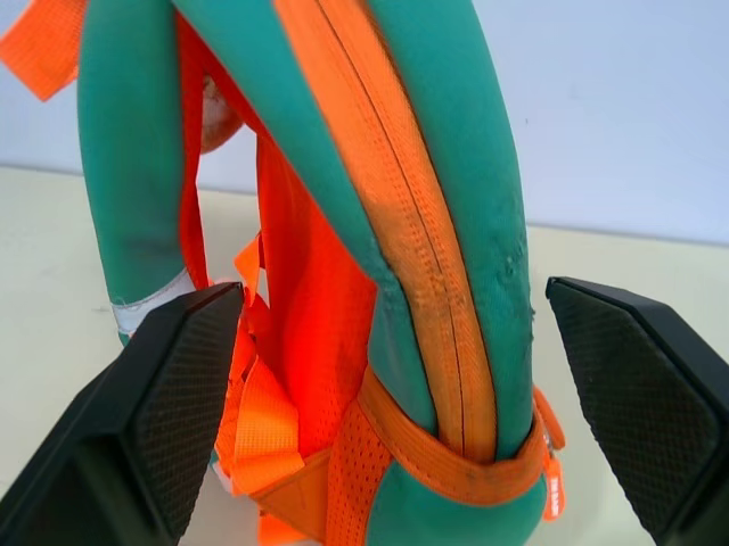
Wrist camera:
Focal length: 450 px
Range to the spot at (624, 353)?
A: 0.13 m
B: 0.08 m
B
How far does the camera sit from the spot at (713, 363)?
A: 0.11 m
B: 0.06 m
B
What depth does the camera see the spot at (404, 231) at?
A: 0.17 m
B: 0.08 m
B
